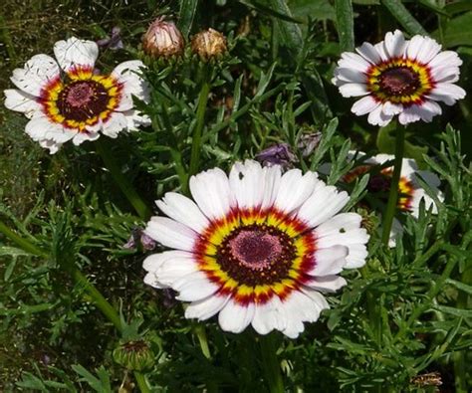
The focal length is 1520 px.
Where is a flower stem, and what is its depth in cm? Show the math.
Position in the image: (393, 186)
Edges: (384, 244), (402, 126)
Size in pixels = sqrt((402 - 384)**2 + (244 - 126)**2) = 119 px
Real size ~ 3.9 cm
Distance from the camera = focal length * real size / size in pixels = 1520 * 3.9 / 119 = 49.8 cm
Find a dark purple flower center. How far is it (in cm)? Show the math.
Position in the image: (256, 255)
Edges: (216, 257), (295, 253)
Size in pixels = sqrt((295 - 216)**2 + (257 - 253)**2) = 79 px
Real size ~ 2.3 cm
Distance from the camera = focal length * real size / size in pixels = 1520 * 2.3 / 79 = 44.3 cm
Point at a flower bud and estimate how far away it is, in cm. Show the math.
Position in the image: (162, 39)
Edges: (143, 35), (183, 44)
Size in pixels = sqrt((183 - 143)**2 + (44 - 35)**2) = 41 px
Real size ~ 1.3 cm
Distance from the camera = focal length * real size / size in pixels = 1520 * 1.3 / 41 = 48.2 cm
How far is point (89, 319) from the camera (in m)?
0.59
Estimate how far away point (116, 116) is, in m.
0.50
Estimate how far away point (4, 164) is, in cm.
57.0
